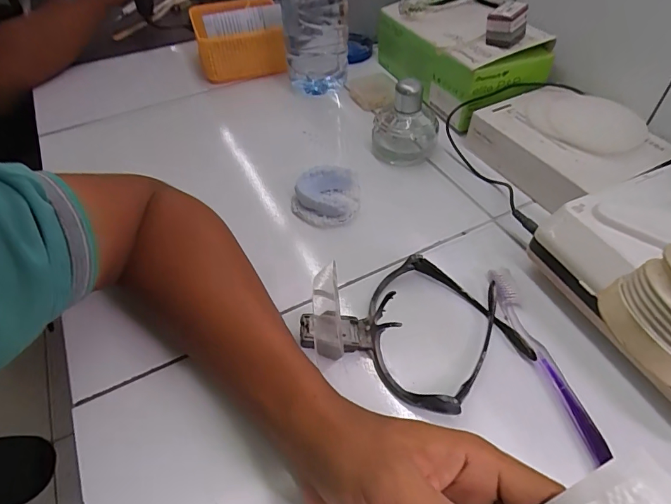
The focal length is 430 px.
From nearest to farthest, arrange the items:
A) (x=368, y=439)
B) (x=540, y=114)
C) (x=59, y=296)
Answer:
(x=368, y=439) → (x=59, y=296) → (x=540, y=114)

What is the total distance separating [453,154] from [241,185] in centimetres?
54.1

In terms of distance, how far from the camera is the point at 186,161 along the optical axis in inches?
32.42

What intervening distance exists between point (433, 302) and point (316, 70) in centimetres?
43.8

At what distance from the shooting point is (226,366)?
12.39 inches

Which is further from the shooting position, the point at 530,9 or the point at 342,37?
the point at 342,37

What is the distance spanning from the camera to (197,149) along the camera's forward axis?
2.586 feet

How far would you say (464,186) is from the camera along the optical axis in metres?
0.51

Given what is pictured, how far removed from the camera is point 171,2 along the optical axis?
0.88 meters

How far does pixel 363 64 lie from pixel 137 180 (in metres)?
0.44

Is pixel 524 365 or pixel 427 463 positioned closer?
pixel 427 463

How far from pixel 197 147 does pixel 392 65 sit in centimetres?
37.2

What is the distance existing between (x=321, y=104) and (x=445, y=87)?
6.92 inches

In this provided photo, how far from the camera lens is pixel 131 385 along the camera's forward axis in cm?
33.4

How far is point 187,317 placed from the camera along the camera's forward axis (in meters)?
0.34

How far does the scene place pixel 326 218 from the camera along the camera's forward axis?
0.44 m

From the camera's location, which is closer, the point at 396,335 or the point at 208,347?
the point at 208,347

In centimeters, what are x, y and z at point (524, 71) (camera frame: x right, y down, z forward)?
(22.0, -21.0, 50.6)

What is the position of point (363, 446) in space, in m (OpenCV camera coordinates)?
(0.014, 0.098, 0.219)

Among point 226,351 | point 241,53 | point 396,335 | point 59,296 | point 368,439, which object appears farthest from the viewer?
point 241,53

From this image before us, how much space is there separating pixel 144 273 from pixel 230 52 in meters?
0.43

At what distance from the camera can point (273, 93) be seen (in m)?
0.62

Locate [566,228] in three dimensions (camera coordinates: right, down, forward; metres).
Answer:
(0.189, -0.019, 0.355)
